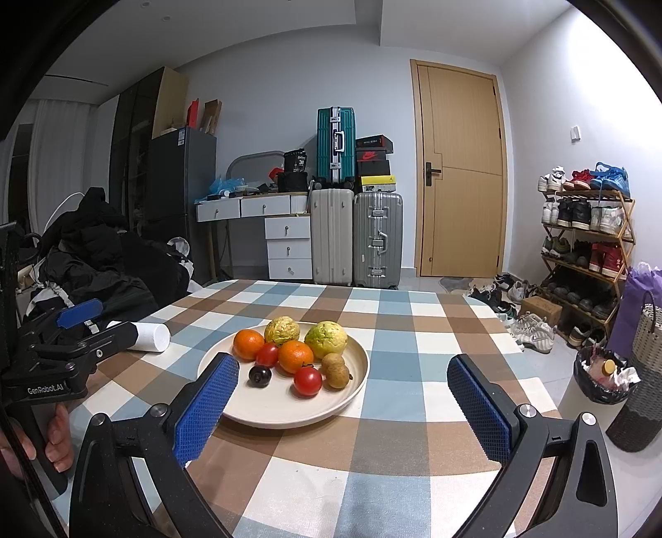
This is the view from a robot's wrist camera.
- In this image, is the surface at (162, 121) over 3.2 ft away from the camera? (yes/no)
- yes
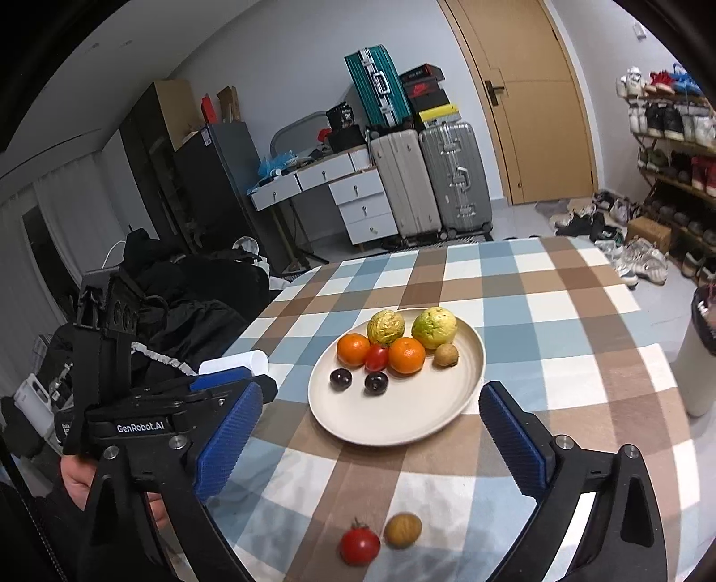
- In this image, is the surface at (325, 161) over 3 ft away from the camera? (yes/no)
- yes
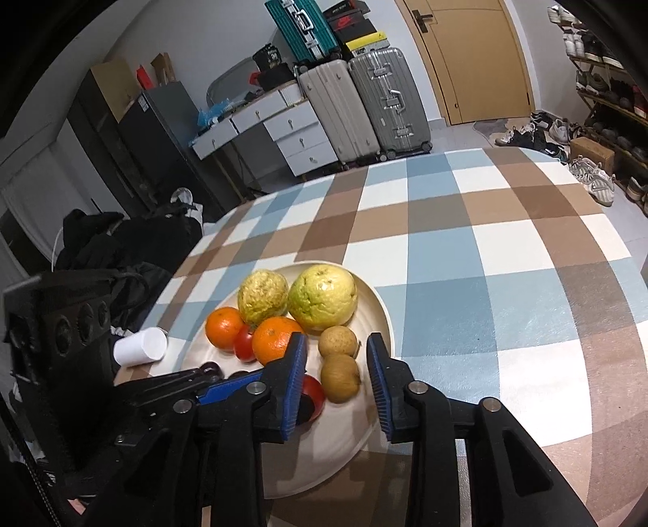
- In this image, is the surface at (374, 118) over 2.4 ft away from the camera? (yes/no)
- yes
